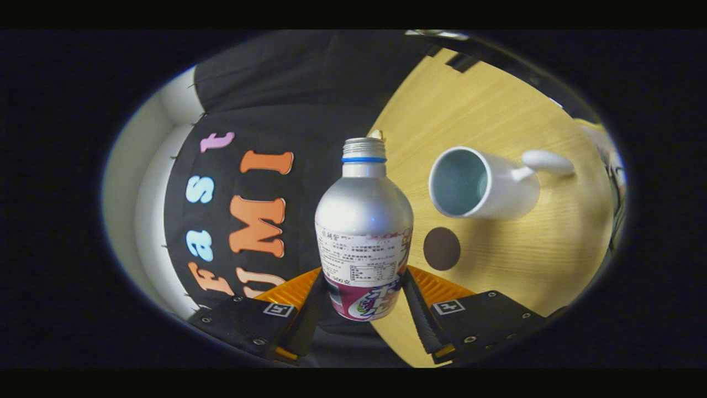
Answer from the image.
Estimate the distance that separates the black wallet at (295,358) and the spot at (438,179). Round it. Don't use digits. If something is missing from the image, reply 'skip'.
skip
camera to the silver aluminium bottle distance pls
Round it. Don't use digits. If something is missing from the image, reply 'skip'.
Nine centimetres
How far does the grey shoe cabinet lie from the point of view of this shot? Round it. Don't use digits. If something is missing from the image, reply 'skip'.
skip
